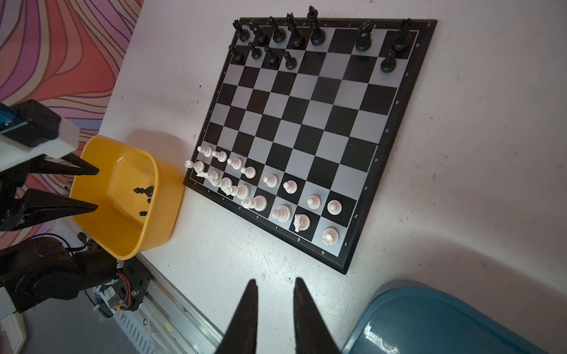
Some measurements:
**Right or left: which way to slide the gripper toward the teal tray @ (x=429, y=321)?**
Right

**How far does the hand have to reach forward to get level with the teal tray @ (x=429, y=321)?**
Around 52 mm

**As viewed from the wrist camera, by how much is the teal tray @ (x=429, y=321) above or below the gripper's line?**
Down 122 mm

